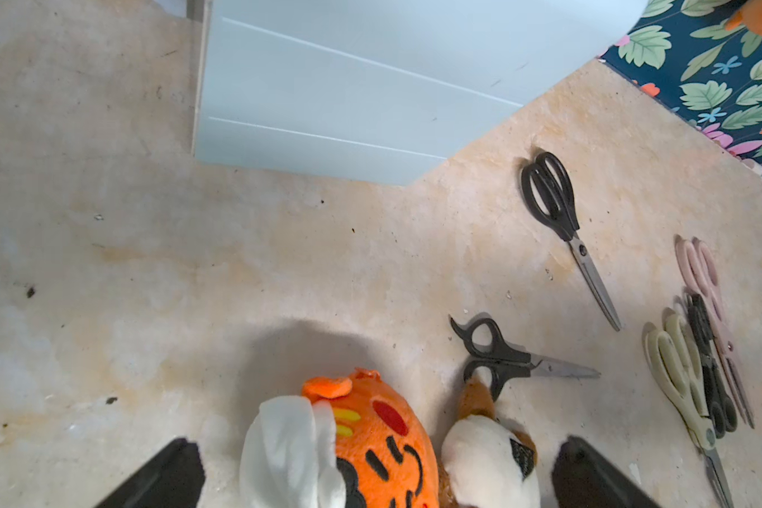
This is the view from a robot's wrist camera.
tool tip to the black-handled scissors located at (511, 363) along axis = 14.5 cm.
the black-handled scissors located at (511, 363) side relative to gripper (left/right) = Right.
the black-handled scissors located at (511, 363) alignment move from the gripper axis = Right 9.3 cm, down 10.9 cm.
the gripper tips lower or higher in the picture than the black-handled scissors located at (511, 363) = Lower.
